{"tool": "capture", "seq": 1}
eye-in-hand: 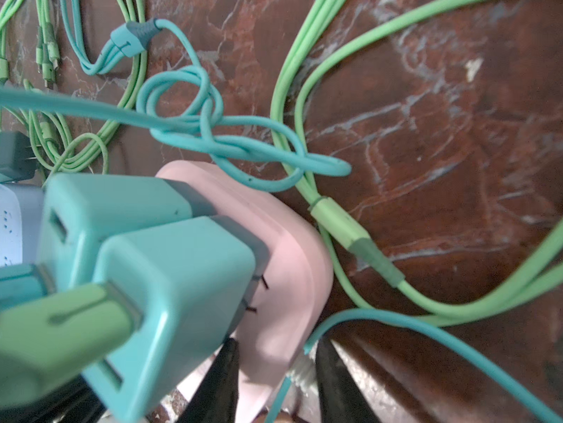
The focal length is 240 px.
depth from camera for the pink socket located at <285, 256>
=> about 8.5 centimeters
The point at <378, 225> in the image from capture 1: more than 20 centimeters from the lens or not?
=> no
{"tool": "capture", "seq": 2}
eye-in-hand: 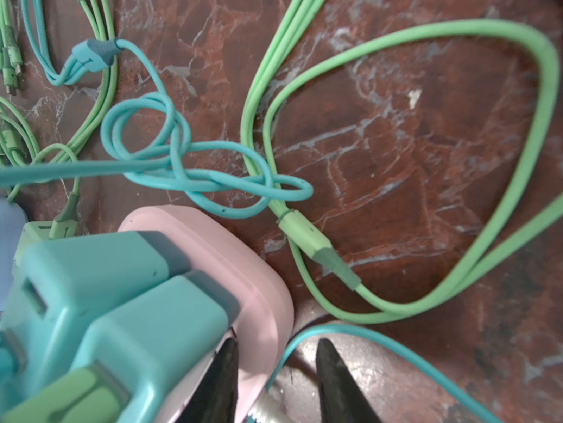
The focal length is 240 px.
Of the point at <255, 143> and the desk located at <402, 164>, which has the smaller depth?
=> the desk located at <402, 164>
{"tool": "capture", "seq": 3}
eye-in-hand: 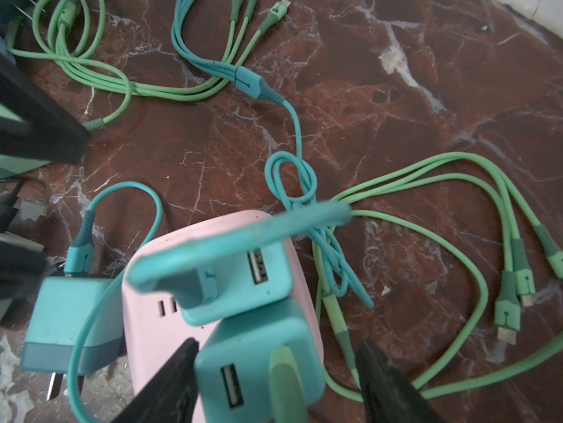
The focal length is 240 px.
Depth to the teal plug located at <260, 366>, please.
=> about 7.6 centimeters
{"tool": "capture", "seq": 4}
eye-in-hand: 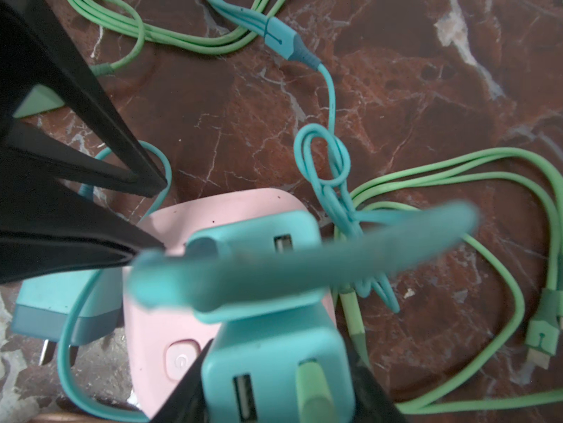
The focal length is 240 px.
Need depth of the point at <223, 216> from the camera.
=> about 11.6 centimeters
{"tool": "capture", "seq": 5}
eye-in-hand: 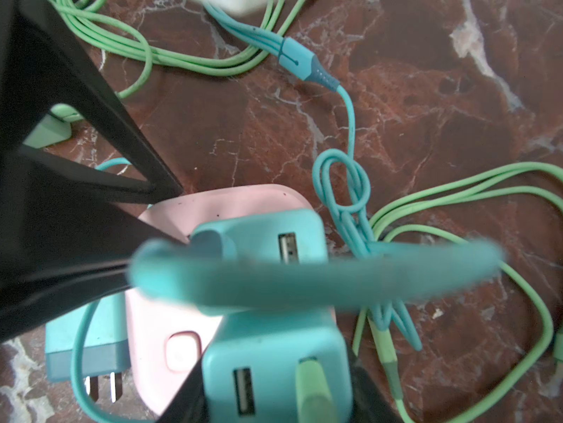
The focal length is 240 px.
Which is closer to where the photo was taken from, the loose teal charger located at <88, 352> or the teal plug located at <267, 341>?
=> the teal plug
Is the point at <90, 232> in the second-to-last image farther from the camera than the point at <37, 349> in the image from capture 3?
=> no
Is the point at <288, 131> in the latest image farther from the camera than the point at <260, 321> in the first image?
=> yes
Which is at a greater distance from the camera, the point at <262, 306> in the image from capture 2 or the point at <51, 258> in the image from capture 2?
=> the point at <262, 306> in the image from capture 2
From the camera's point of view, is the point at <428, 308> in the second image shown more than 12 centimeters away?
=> no
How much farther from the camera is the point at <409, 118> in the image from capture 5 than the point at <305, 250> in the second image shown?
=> 5.4 centimeters
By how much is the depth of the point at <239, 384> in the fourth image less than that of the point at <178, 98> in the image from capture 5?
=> 9.1 centimeters
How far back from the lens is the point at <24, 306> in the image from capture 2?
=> about 6.4 centimeters
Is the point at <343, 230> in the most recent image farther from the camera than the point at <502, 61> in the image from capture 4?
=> no
